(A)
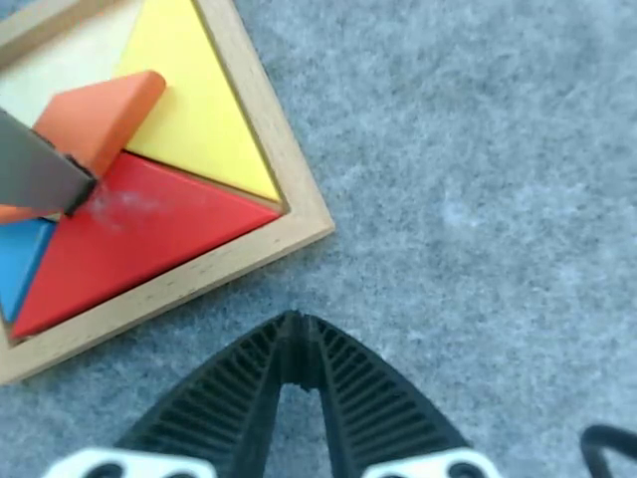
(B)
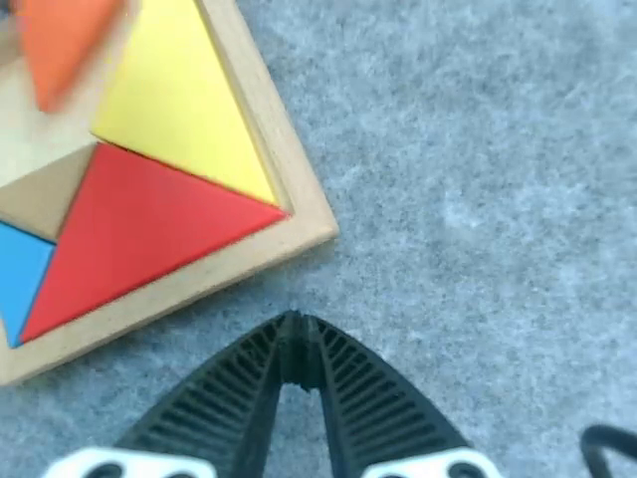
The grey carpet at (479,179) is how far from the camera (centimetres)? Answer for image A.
13.4
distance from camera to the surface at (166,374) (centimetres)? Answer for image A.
14.2
